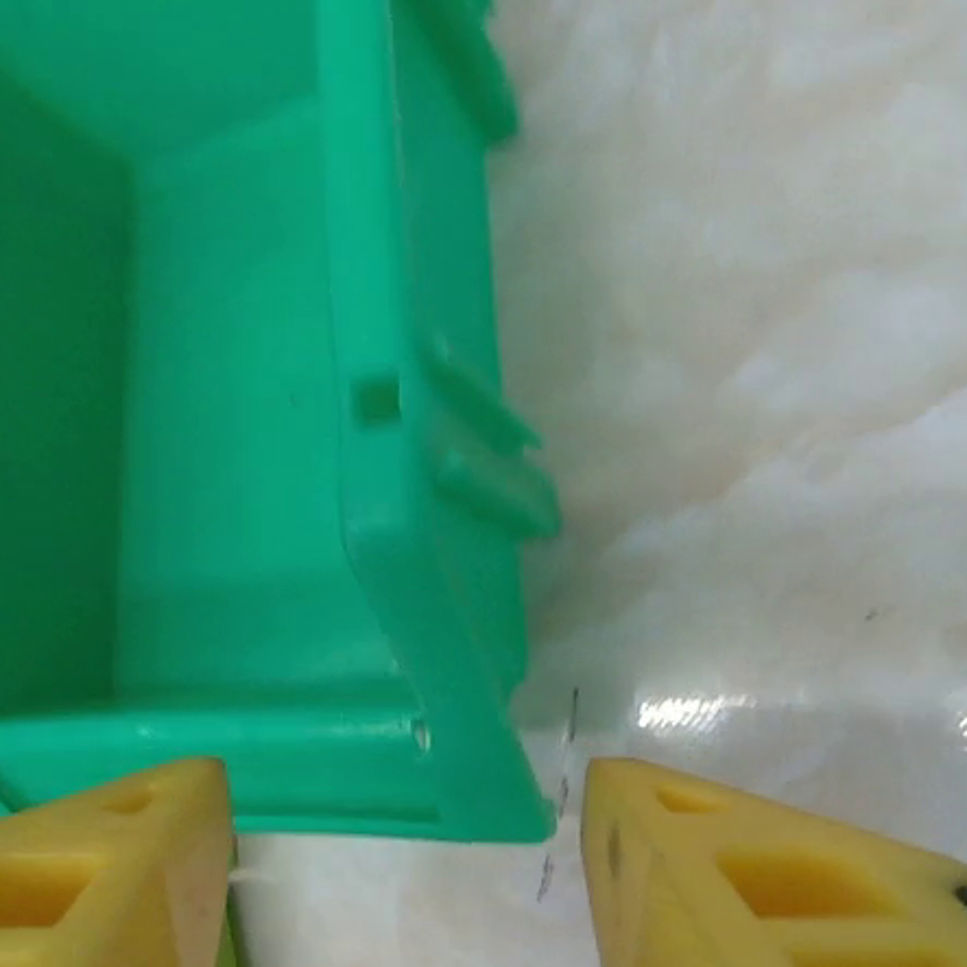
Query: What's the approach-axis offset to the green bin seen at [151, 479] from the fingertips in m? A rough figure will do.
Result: 0.12
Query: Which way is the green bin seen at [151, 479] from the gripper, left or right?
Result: left
